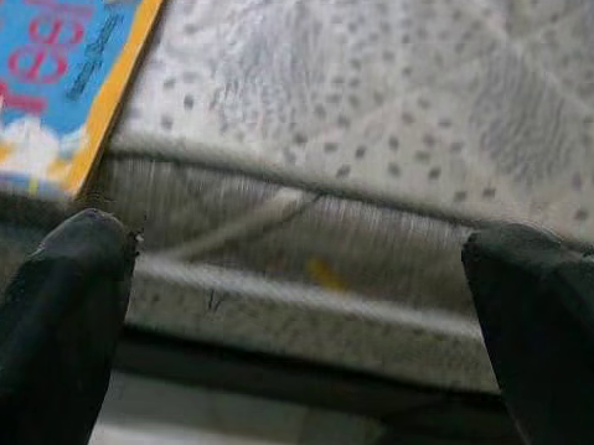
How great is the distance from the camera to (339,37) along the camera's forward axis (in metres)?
0.319

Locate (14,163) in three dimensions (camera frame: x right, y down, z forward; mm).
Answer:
(-126, -26, 217)

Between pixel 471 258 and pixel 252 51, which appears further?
pixel 252 51

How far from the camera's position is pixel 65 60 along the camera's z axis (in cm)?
25.1

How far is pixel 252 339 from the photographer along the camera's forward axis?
1.261 feet

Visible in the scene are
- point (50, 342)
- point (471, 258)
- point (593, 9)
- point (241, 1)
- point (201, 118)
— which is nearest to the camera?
point (50, 342)

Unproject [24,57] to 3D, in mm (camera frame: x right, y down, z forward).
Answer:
(-137, -83, 246)

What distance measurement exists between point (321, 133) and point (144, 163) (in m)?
0.097

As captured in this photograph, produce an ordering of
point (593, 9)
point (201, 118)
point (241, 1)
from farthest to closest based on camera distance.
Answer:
1. point (593, 9)
2. point (241, 1)
3. point (201, 118)

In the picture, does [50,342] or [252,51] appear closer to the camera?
[50,342]

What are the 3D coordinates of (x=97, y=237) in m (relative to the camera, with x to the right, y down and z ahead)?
(-0.033, 0.003, 0.082)

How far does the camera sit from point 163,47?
286 mm

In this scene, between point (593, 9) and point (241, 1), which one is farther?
point (593, 9)

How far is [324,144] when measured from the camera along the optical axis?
278 millimetres

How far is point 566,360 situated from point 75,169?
20.8 centimetres

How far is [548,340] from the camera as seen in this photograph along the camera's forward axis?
76 millimetres

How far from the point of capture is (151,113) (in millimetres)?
263

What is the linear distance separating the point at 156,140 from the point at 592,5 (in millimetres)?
345

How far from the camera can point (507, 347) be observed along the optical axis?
0.292 ft

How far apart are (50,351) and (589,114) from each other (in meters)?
0.359

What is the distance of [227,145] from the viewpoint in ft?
0.867

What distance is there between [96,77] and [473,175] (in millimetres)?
210

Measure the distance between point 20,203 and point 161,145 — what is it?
0.073 meters
